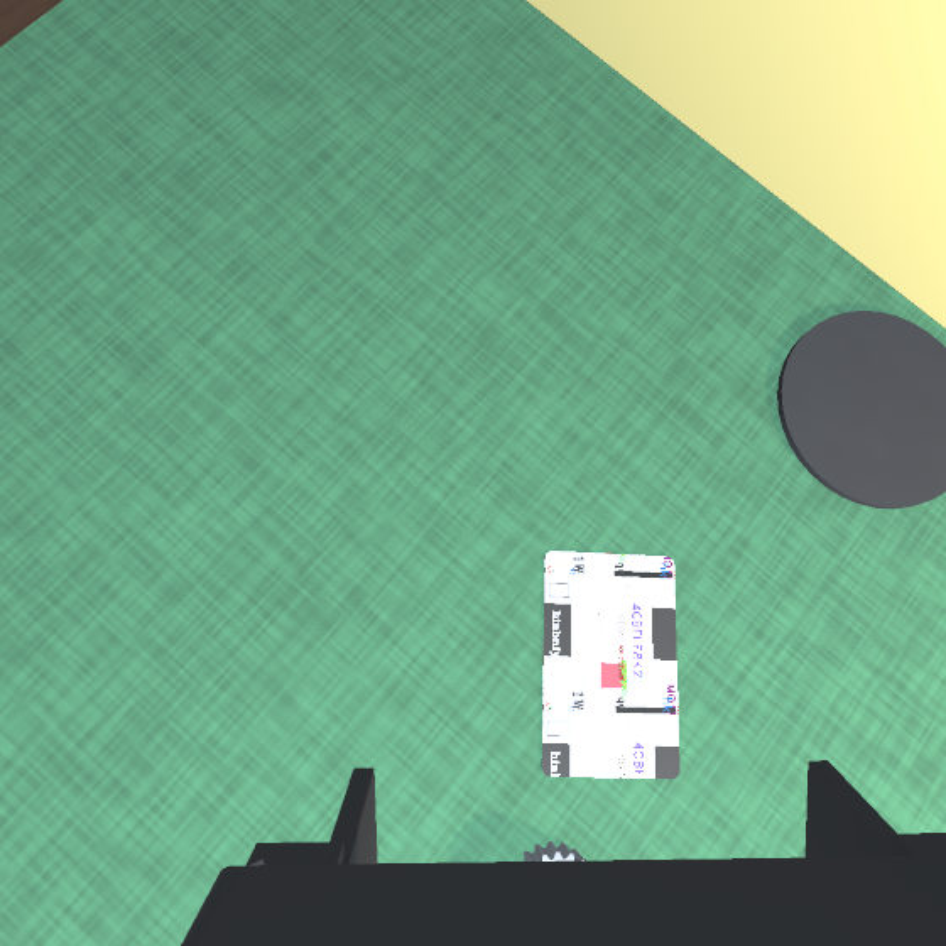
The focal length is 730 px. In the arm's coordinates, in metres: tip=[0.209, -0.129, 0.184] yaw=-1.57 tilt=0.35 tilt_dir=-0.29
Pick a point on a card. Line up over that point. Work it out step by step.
Card: pixel (610, 666)
Where the gripper would land: (503, 733)
Offset right in the picture ~ 0.043 m
Offset up in the picture ~ 0.025 m
Picture right, in the arm's axes = (cos(yaw), sin(yaw)) = (cos(-1.57), sin(-1.57)) = (0.001, -1.000)
Picture up, in the arm's axes = (-sin(yaw), cos(yaw)) = (1.000, 0.001)
Move = offset right * picture right + offset up * picture up = 0.043 * (0.001, -1.000) + 0.025 * (1.000, 0.001) = (0.025, -0.043) m
Target = tip + move = (0.209, -0.129) + (0.025, -0.043) = (0.234, -0.172) m
Length of the move = sqrt(0.025**2 + (-0.043)**2) = 0.050 m
Lined up before moving (within 0.02 m)? 0.050 >= 0.02, so no
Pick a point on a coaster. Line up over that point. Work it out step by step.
Coaster: pixel (869, 407)
Where the gripper would land: (503, 733)
Offset right in the picture ~ 0.165 m
Offset up in the picture ~ 0.132 m
Picture right, in the arm's axes = (cos(yaw), sin(yaw)) = (cos(-1.57), sin(-1.57)) = (0.001, -1.000)
Picture up, in the arm's axes = (-sin(yaw), cos(yaw)) = (1.000, 0.001)
Move = offset right * picture right + offset up * picture up = 0.165 * (0.001, -1.000) + 0.132 * (1.000, 0.001) = (0.132, -0.165) m
Target = tip + move = (0.209, -0.129) + (0.132, -0.165) = (0.341, -0.294) m
Length of the move = sqrt(0.132**2 + (-0.165)**2) = 0.211 m
Lined up before moving (within 0.02 m)? 0.211 >= 0.02, so no
